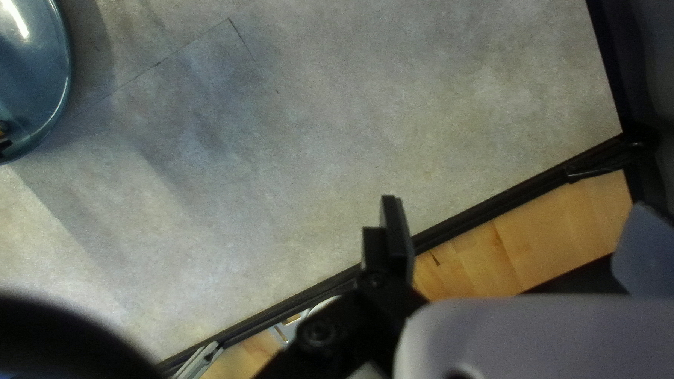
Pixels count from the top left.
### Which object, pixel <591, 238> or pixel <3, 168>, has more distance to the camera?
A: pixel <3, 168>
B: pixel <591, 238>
B

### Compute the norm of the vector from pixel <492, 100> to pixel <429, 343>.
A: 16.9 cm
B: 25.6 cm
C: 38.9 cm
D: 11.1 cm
C

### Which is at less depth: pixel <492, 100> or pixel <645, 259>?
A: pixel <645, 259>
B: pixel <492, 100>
A

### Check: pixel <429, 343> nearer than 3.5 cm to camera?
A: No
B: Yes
A

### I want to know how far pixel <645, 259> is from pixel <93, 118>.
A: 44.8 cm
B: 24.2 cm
A

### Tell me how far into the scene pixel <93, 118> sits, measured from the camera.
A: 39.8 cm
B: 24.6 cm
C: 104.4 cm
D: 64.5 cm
A

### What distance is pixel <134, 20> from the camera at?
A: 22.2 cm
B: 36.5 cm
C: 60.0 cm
B

